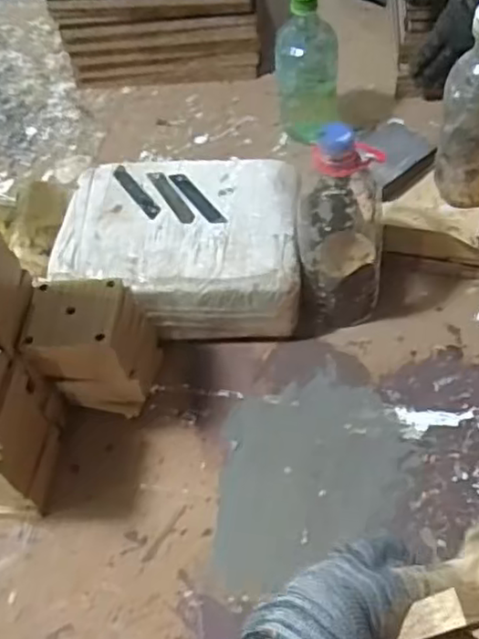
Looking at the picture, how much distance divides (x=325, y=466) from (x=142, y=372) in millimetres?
209

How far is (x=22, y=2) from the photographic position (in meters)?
1.190

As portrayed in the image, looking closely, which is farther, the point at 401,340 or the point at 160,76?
the point at 160,76

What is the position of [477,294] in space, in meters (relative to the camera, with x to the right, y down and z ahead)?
(0.280, -0.029, 0.743)

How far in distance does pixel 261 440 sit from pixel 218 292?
0.518ft

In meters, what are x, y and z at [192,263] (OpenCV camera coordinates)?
(-0.047, -0.058, 0.682)

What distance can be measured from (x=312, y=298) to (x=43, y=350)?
0.293 meters

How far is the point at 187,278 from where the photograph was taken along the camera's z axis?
0.670m

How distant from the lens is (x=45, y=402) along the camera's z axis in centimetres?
65.4

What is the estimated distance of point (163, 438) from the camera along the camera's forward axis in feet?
2.210

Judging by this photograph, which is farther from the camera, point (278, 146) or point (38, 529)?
point (278, 146)

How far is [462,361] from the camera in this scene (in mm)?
693

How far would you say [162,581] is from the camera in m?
0.579

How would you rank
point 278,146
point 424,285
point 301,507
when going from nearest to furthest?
point 301,507
point 424,285
point 278,146

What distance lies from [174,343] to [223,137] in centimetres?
35.4

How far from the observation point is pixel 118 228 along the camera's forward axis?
725mm

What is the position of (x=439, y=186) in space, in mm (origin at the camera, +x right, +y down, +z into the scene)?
(230, -152, 733)

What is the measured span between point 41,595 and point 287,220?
17.35 inches

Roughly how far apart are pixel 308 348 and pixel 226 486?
18.4cm

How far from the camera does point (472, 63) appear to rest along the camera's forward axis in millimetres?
607

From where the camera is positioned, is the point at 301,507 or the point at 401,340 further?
the point at 401,340

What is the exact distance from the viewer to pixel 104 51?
0.970 metres

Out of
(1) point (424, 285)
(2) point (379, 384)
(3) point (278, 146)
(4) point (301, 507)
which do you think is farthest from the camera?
(3) point (278, 146)
